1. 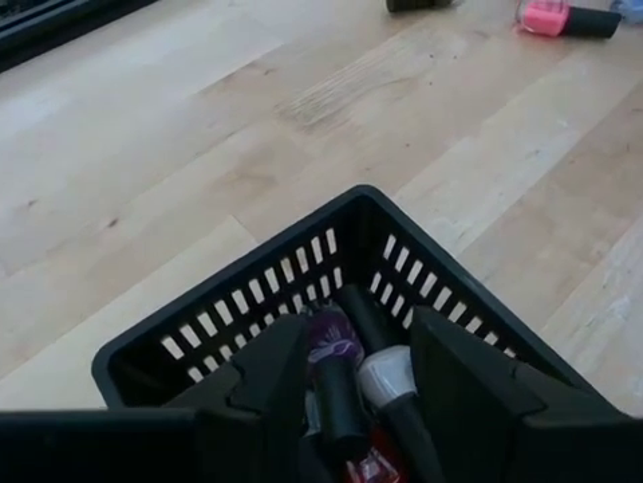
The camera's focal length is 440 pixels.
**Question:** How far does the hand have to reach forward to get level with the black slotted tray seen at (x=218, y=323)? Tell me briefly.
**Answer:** 3.6 centimeters.

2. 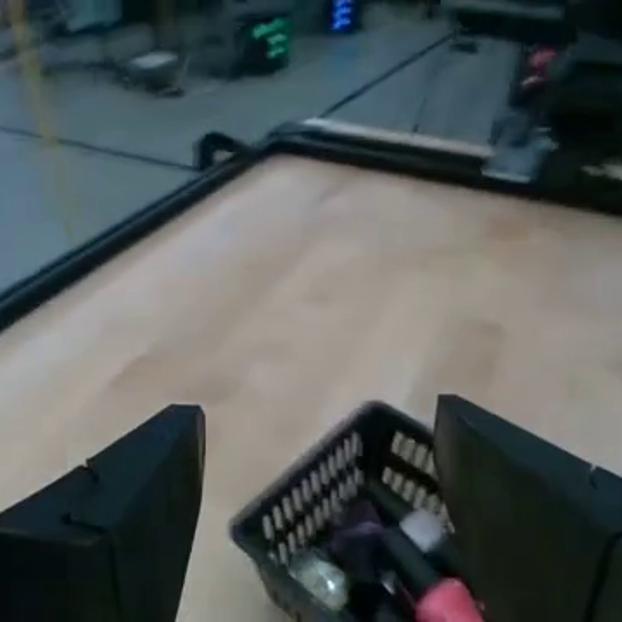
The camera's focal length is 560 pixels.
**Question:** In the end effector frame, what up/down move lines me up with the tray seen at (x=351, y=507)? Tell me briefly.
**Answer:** A correction of 13.2 centimeters down.

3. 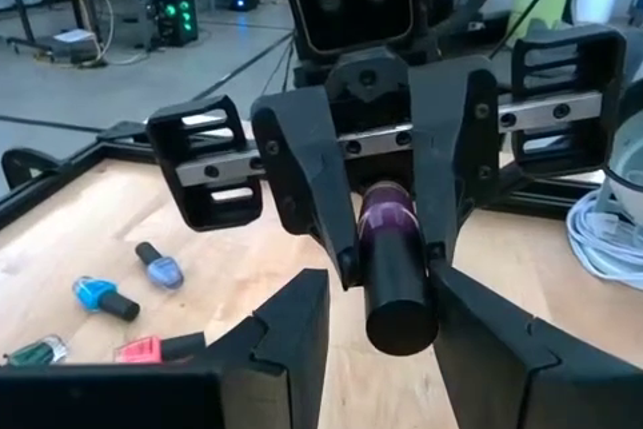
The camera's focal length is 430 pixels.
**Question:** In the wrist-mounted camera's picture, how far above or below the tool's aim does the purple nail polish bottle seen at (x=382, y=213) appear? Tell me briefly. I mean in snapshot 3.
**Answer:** Around 1.0 centimeters up, I think.

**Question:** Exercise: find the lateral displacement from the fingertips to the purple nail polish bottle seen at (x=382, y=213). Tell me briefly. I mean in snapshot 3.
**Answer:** Something like 0.3 centimeters right.

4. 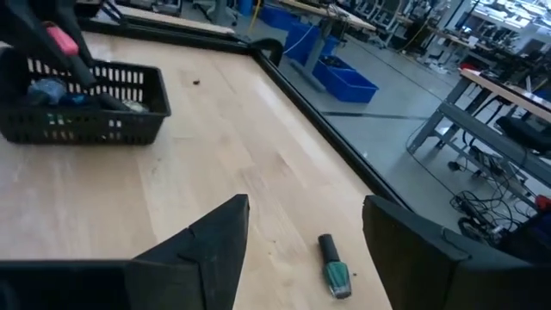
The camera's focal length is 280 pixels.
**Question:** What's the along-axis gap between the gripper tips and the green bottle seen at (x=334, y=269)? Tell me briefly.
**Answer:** Estimated 11.3 centimeters.

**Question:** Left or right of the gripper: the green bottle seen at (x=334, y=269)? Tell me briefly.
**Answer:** Going by the photo, right.

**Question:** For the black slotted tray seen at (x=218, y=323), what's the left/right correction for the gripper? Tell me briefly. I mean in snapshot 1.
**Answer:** Something like 4.4 centimeters left.

